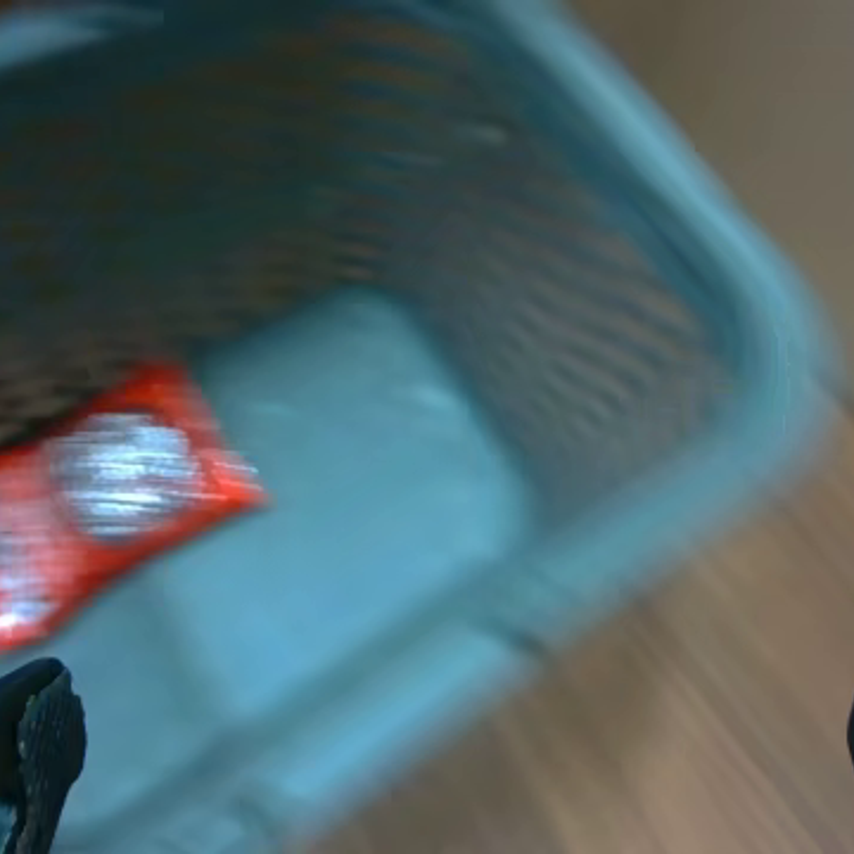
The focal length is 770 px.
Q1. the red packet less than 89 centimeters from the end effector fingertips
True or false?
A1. True

